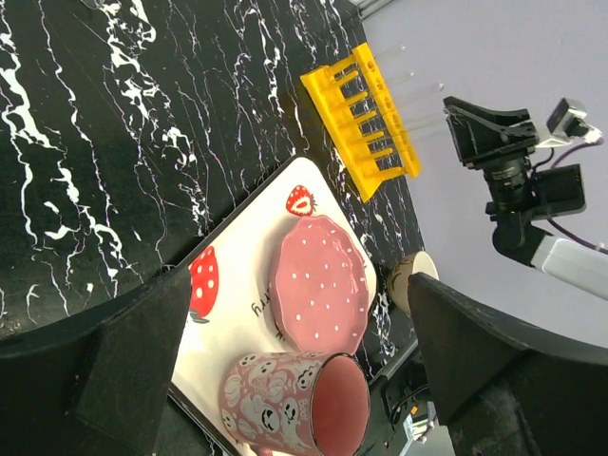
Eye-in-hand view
[request] Horizontally, is the gripper to the left or right of the pink plate at column 319, row 294 in the frame? Return JSON.
[reply] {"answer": "left"}
[request] For alignment with the gripper, which side of the frame should the strawberry tray at column 231, row 323 be shifted toward? Return JSON.
[reply] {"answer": "right"}
[request] Would the gripper's fingertips be past the strawberry tray at column 231, row 323 after a 3 inches push forward? Return JSON.
[reply] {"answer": false}
